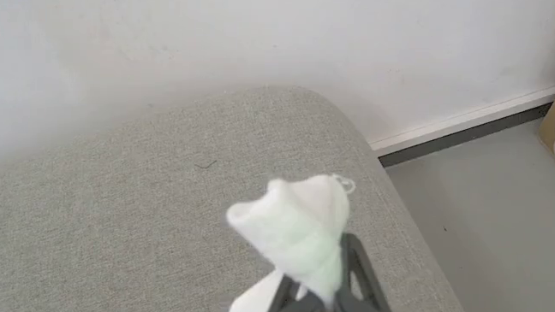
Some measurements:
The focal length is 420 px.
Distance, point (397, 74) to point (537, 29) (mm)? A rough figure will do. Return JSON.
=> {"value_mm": 226}
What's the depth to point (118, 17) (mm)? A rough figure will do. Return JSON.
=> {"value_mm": 438}
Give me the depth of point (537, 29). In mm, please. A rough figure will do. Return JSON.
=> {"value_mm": 593}
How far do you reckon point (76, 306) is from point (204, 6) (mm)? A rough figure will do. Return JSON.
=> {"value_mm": 304}
